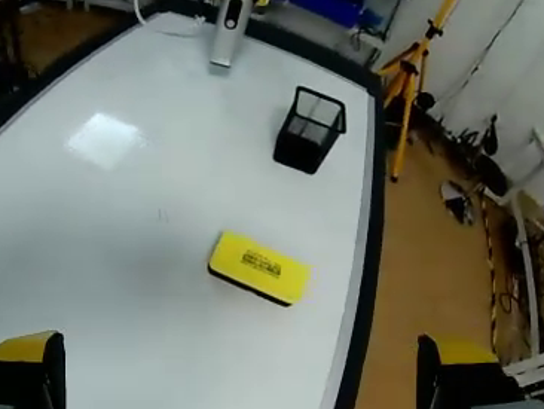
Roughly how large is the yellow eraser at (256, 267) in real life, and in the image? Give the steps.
Physical size: about 11.0 cm
Endpoints: (214, 249), (304, 288)
Size in pixels = sqrt((304 - 214)^2 + (288 - 249)^2) = 98 px
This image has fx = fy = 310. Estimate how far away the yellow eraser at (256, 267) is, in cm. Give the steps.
Distance = focal length * physical size / size in pixels = 310 * 11.0 / 98 = 34.8 cm
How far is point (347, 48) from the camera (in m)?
2.003
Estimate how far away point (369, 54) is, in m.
1.974
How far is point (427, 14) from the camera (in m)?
1.679
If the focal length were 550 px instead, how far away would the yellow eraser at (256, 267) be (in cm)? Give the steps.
Distance = focal length * physical size / size in pixels = 550 * 11.0 / 98 = 61.7 cm
